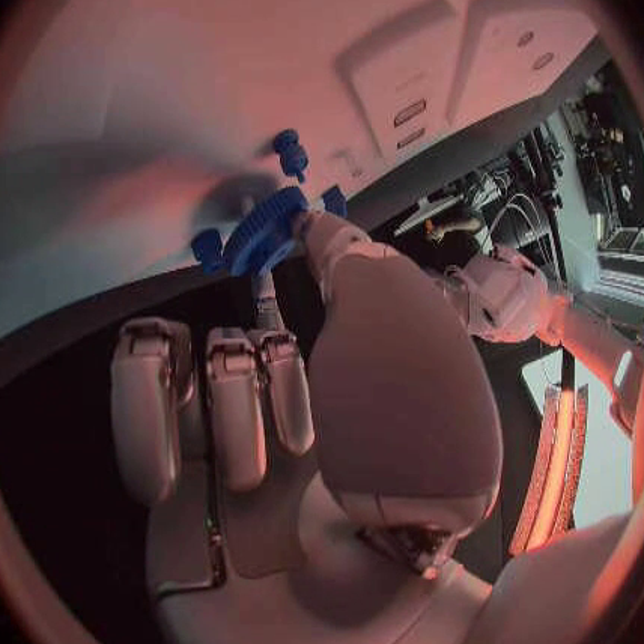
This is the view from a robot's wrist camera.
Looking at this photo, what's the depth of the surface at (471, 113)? around 4.4in
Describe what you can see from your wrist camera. A robotic hand holds a blue, ridged round part beside a pale surface with other small blue pieces nearby, while another robotic hand, cables and a glowing reddish strip appear to the right.
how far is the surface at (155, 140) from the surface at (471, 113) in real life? around 8.9in
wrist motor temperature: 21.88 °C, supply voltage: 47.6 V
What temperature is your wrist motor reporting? My wrist motor is reporting 21.88 °C.
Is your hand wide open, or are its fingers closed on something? Closed on a blue object.
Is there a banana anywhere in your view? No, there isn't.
